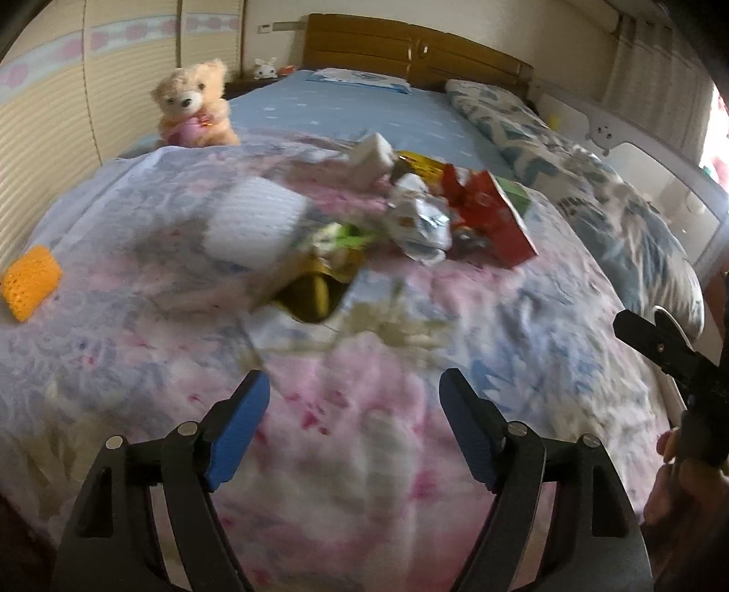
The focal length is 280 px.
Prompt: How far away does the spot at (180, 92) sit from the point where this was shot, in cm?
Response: 30.3 cm

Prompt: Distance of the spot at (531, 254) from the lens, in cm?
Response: 23.3 cm

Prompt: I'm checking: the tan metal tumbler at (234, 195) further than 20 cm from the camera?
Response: I can't spot any tan metal tumbler.

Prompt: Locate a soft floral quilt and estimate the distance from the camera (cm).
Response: (365, 433), 13.7 cm

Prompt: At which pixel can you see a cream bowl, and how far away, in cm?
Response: I can't spot any cream bowl.

